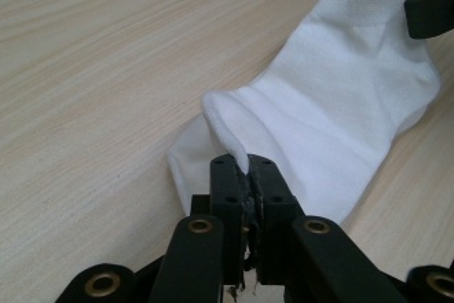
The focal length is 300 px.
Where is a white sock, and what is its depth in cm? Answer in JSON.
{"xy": [344, 90], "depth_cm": 17.4}
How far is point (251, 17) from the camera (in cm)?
21.3
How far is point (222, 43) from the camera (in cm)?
19.5
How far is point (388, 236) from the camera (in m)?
0.148
